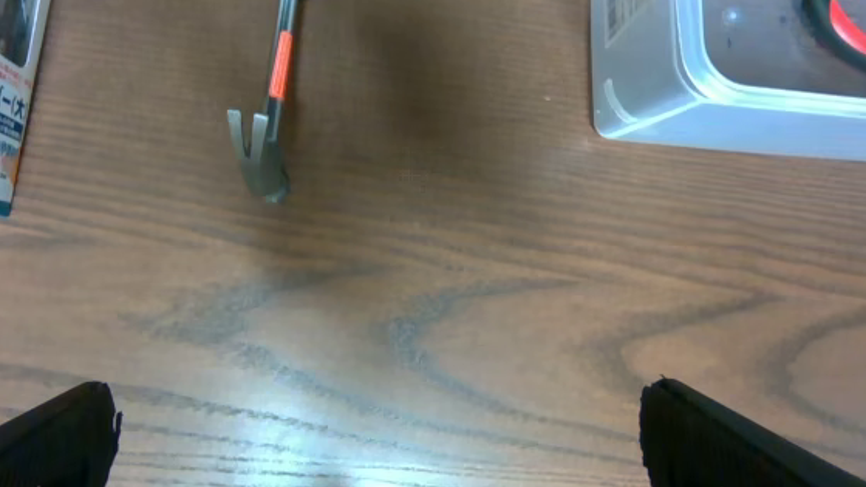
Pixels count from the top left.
* **sideways and up-down fingertip shift to the black rounded tool handle seen at (842, 34):** 25.7 cm right and 4.6 cm up.
* **tip-to-long orange-red sticker offset:** 5.2 cm left, 3.7 cm up and 17.5 cm forward.
* **forward distance from fingertips along the tool axis to the black rounded tool handle seen at (842, 34):** 23.5 cm.
